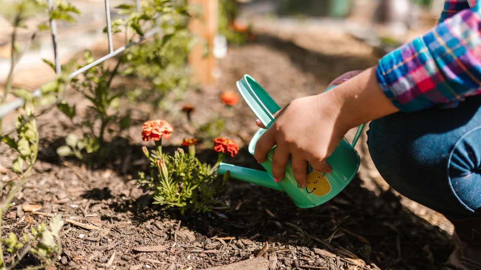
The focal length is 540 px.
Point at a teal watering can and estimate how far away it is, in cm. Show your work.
Location: (288, 184)
Edge pixels: (237, 87), (338, 192)
Size in the image = √((338 - 237)² + (192 - 87)²) = 146 px
Physical size ≈ 15.3 cm
Depth = focal length × physical size / size in the image = 540 × 15.3 / 146 = 56.6 cm
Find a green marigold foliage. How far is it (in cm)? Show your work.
Location: (182, 182)
Edge pixels: (139, 172), (218, 193)
Size in the image = √((218 - 139)² + (193 - 172)²) = 82 px
Physical size ≈ 9.2 cm
Depth = focal length × physical size / size in the image = 540 × 9.2 / 82 = 60.6 cm
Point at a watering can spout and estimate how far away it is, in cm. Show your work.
Location: (249, 175)
Edge pixels: (219, 165), (283, 189)
Size in the image = √((283 - 219)² + (189 - 165)²) = 68 px
Physical size ≈ 7.7 cm
Depth = focal length × physical size / size in the image = 540 × 7.7 / 68 = 61.1 cm
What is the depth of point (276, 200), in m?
0.694
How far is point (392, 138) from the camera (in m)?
0.541
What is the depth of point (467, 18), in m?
0.472
